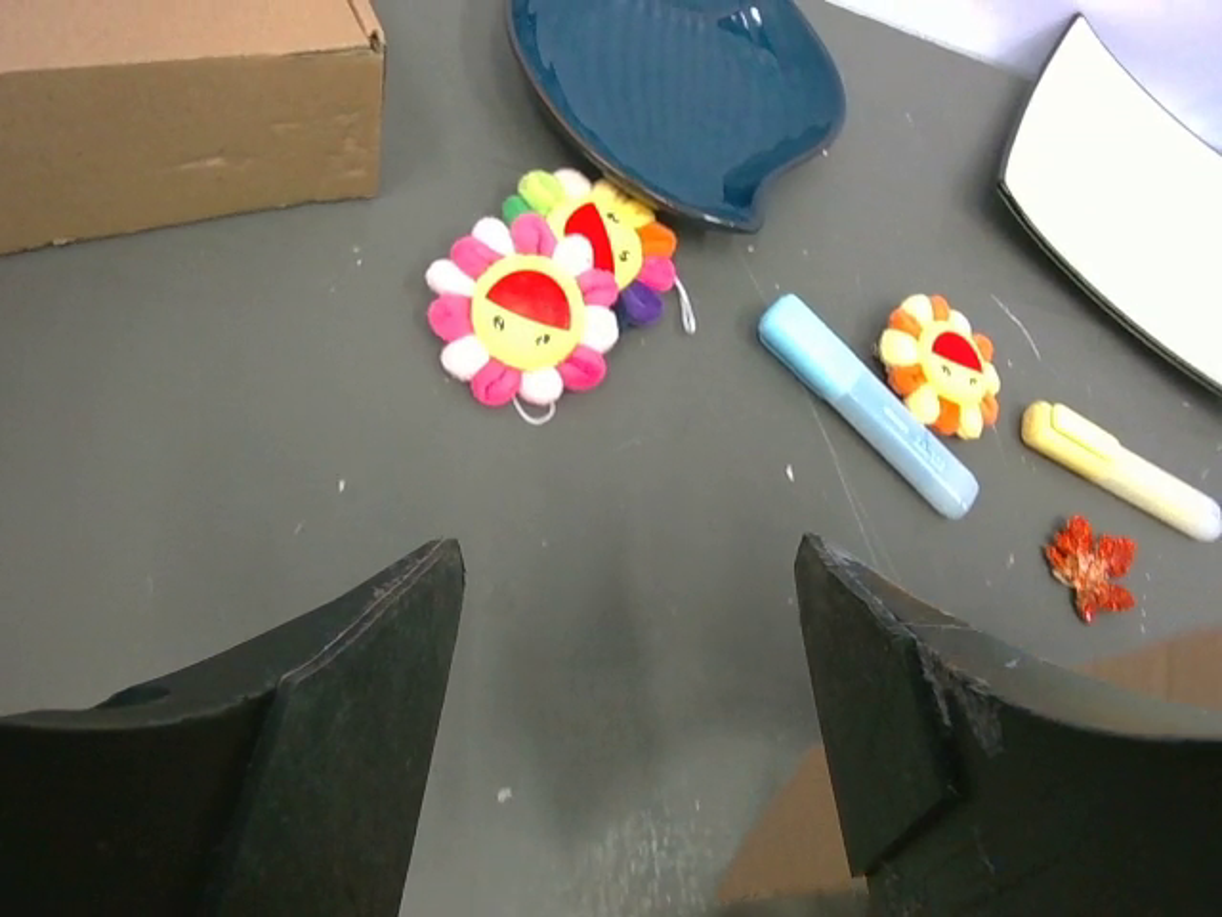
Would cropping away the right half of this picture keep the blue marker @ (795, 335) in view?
no
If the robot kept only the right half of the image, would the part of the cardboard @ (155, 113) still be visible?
no
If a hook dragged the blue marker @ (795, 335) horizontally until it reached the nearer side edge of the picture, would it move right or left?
right
